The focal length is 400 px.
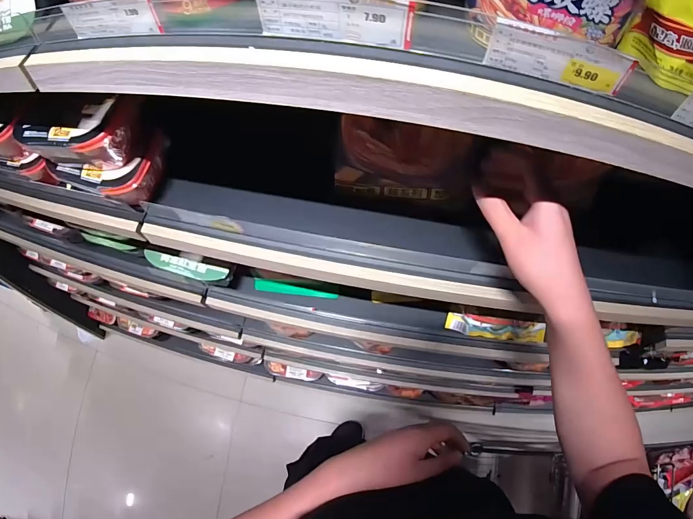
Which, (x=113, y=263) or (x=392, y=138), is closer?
(x=392, y=138)

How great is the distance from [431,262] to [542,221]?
0.518 ft

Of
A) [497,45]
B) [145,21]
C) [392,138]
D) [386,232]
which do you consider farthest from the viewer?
[386,232]

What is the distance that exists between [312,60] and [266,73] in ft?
0.10

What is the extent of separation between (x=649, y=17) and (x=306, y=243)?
429 mm

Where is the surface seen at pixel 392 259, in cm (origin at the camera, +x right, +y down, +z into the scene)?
(5.5, 0.0, 48.1)

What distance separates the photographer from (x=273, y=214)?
55.0 cm

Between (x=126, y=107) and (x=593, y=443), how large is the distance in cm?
67.4

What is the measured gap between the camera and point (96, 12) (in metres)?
0.21

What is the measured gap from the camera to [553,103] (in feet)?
0.67

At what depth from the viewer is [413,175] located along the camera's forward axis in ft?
1.53

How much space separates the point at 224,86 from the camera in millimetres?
238

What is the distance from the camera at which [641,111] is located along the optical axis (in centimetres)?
20.4

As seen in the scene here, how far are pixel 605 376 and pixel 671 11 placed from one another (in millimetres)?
348

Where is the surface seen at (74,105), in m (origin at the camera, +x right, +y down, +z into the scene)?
(-0.333, -0.174, 0.378)

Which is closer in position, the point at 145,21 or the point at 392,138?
the point at 145,21

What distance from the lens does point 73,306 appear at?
1468 mm

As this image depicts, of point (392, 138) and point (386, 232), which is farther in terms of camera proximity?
point (386, 232)

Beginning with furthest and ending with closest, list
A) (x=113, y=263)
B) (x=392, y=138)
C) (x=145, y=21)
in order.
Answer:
(x=113, y=263) > (x=392, y=138) > (x=145, y=21)

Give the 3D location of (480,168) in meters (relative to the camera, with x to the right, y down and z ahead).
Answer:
(0.148, -0.099, 0.419)

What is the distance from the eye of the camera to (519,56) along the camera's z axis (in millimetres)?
203

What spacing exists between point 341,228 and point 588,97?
0.37 meters

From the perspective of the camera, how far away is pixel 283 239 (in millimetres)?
491
